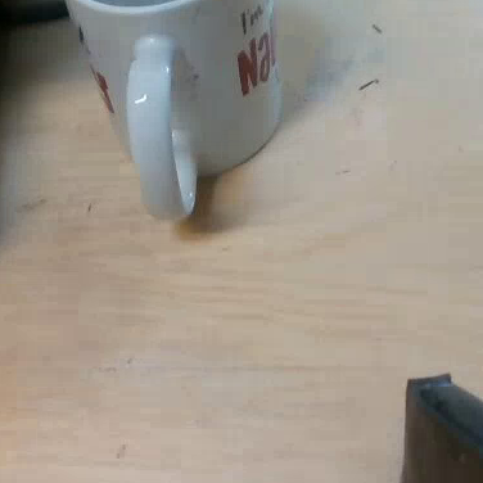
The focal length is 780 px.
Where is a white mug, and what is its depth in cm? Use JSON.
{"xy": [176, 28], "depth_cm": 27.4}
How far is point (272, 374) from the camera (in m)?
0.289
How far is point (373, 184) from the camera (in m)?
0.325
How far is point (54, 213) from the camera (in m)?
0.350
